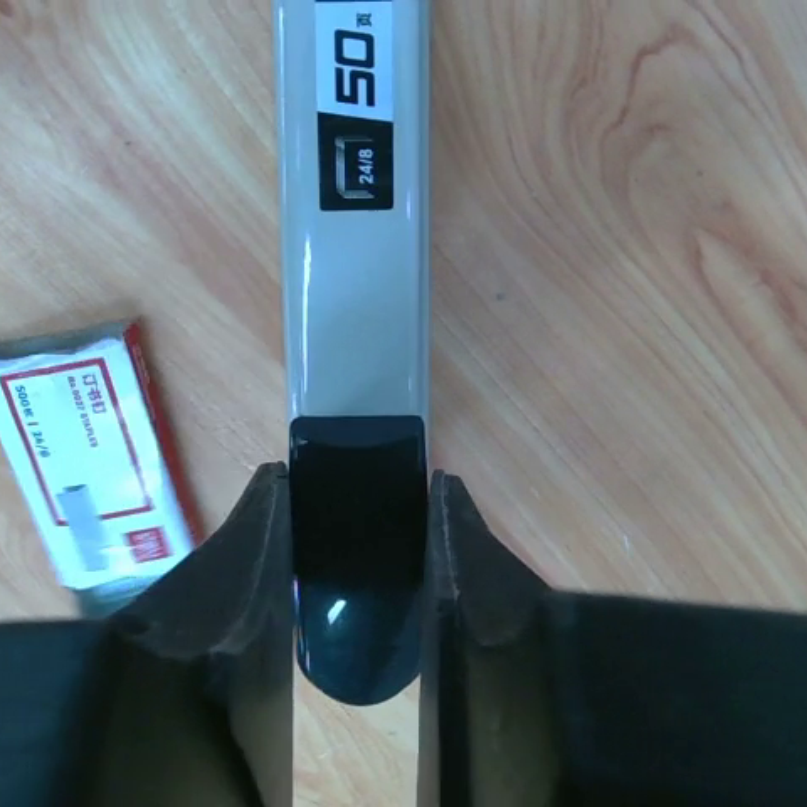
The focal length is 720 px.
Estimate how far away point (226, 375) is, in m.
0.185
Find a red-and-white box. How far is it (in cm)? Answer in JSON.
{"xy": [64, 385], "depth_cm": 17.3}
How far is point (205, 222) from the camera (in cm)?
16.9
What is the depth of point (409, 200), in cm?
13.0
